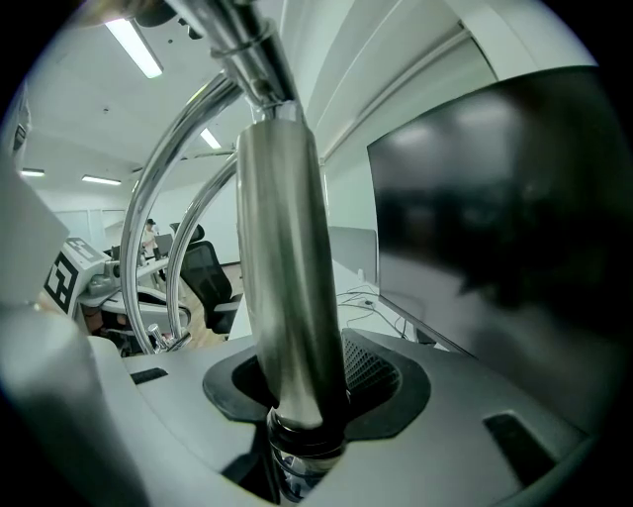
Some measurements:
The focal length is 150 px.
point (354, 267) z-depth ... 79 centimeters
point (415, 339) distance from lens ... 30 centimeters
point-to-point distance point (408, 289)–point (339, 151) ... 147 centimeters
